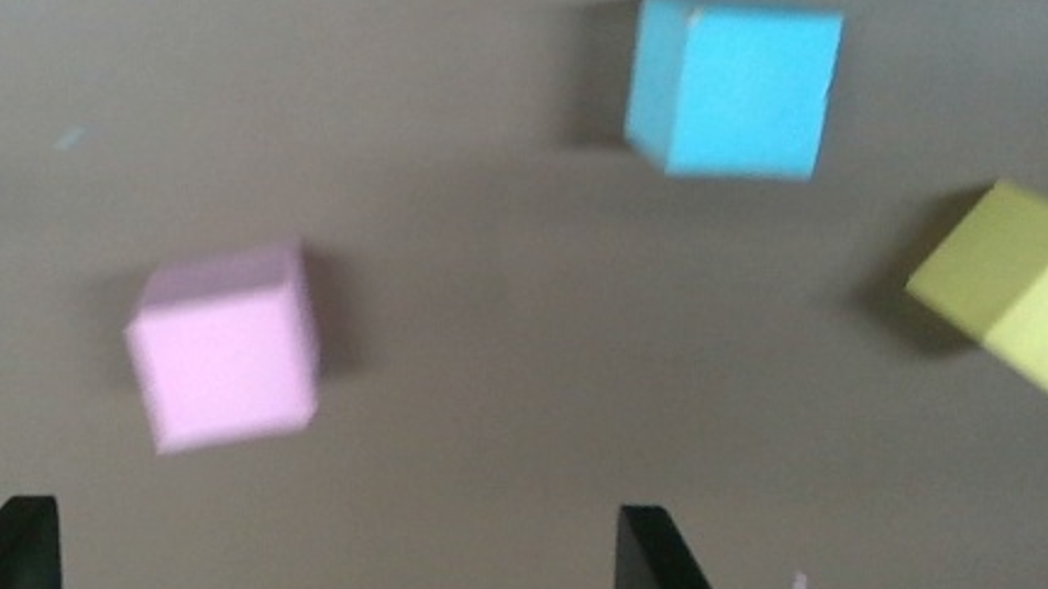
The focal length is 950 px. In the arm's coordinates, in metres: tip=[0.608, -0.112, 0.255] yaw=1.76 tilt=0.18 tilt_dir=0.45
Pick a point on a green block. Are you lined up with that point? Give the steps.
Green block: pixel (1029, 274)
Going straight down, the gripper lands at: (345, 176)
Error right in the picture ≈ 0.286 m
Error up in the picture ≈ -0.037 m
Picture right, in the arm's axes = (cos(yaw), sin(yaw)) = (cos(1.76), sin(1.76)) = (-0.188, 0.982)
Picture up, in the arm's axes = (-sin(yaw), cos(yaw)) = (-0.982, -0.188)
Move = error right × picture right + error up × picture up = 0.286 × (-0.188, 0.982) + (-0.037) × (-0.982, -0.188) = (-0.017, 0.288) m
Target = tip + move = (0.608, -0.112) + (-0.017, 0.288) = (0.591, 0.176) m
Length of the move = √((-0.017)² + 0.288²) = 0.289 m
Lined up (within 0.02 m)? 0.289 ≥ 0.02, so no
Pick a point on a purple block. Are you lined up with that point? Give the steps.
Purple block: pixel (221, 336)
Going straight down, the gripper lands at: (345, 176)
Error right in the picture ≈ -0.051 m
Error up in the picture ≈ -0.050 m
Picture right, in the arm's axes = (cos(yaw), sin(yaw)) = (cos(1.76), sin(1.76)) = (-0.188, 0.982)
Picture up, in the arm's axes = (-sin(yaw), cos(yaw)) = (-0.982, -0.188)
Move = error right × picture right + error up × picture up = -0.051 × (-0.188, 0.982) + (-0.050) × (-0.982, -0.188) = (0.059, -0.041) m
Target = tip + move = (0.608, -0.112) + (0.059, -0.041) = (0.667, -0.153) m
Length of the move = √(0.059² + (-0.041)²) = 0.072 m
Lined up (within 0.02 m)? 0.072 ≥ 0.02, so no
